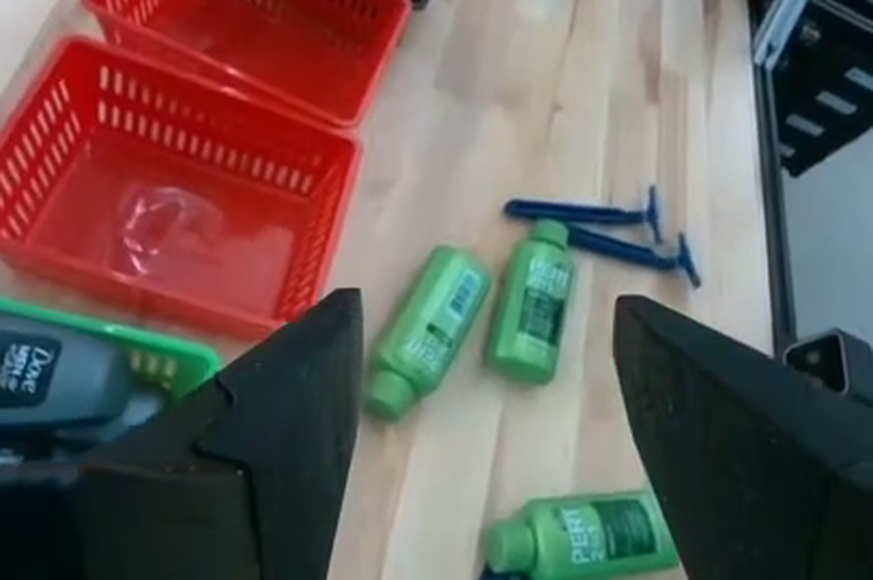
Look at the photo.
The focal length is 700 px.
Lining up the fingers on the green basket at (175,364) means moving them 11 centimetres to the left and 10 centimetres down.
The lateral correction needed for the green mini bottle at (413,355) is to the left.
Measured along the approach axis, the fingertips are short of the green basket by 14 centimetres.
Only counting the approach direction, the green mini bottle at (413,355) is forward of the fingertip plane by 20 centimetres.
